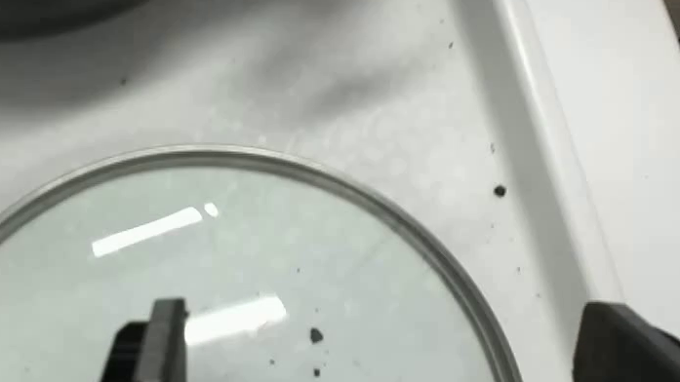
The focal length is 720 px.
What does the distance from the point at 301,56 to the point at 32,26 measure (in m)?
0.11

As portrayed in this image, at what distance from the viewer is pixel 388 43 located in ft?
1.05

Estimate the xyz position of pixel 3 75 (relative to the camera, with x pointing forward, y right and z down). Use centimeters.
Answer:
(28.8, -14.0, -4.9)

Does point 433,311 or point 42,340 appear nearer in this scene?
point 42,340

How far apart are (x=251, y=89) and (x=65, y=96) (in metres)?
0.08

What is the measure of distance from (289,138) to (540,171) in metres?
0.10

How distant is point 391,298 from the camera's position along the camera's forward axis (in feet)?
0.97

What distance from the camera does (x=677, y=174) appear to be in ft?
1.09

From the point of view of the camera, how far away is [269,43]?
0.31m

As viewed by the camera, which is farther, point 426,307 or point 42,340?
point 426,307

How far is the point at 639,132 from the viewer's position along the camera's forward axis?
333 mm

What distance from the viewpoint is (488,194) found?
315 millimetres

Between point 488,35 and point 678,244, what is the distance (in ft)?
0.40

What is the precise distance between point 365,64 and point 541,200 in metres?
0.09

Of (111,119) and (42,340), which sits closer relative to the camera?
(42,340)

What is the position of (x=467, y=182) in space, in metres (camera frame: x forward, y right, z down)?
(0.314, 0.053, -0.003)

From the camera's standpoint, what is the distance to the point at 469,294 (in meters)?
0.30

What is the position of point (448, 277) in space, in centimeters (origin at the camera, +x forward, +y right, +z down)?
(29.9, 4.3, 3.6)

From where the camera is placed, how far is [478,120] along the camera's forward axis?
0.32 meters

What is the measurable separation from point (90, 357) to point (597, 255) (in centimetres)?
20.4

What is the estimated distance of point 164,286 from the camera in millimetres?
281
